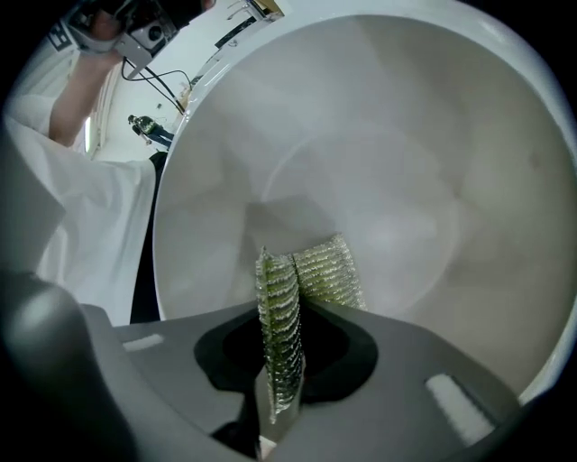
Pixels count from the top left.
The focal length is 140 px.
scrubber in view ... Y
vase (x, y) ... vase not visible
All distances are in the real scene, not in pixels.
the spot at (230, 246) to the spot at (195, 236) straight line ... 0.037 meters
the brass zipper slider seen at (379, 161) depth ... no brass zipper slider visible
